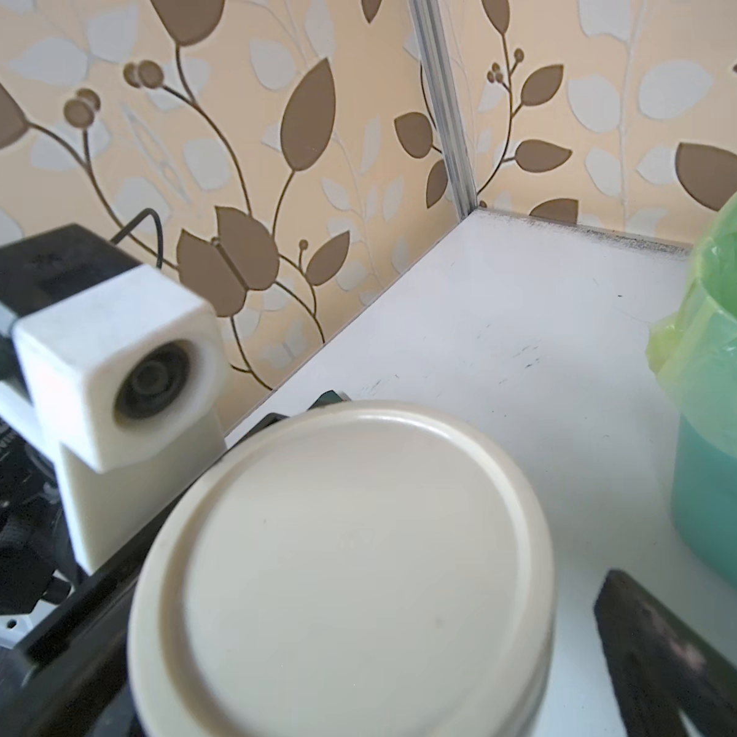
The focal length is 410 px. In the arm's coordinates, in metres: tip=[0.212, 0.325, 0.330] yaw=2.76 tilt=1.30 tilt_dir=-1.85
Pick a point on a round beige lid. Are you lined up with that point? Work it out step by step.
Round beige lid: pixel (346, 587)
Going straight down, the gripper lands at: (388, 596)
Error right in the picture ~ -0.001 m
Error up in the picture ~ -0.006 m (measured in the arm's xy plane; from this camera angle, the point appears above the landing spot)
Picture right, in the arm's axes = (cos(yaw), sin(yaw)) = (cos(2.76), sin(2.76)) = (-0.928, 0.372)
Picture up, in the arm's axes = (-sin(yaw), cos(yaw)) = (-0.372, -0.928)
Move = error right * picture right + error up * picture up = -0.001 * (-0.928, 0.372) + (-0.006) * (-0.372, -0.928) = (0.003, 0.005) m
Target = tip + move = (0.212, 0.325) + (0.003, 0.005) = (0.215, 0.330) m
Distance to move = sqrt(0.003**2 + 0.005**2) = 0.006 m
Lined up (within 0.02 m)? 0.006 < 0.02, so yes
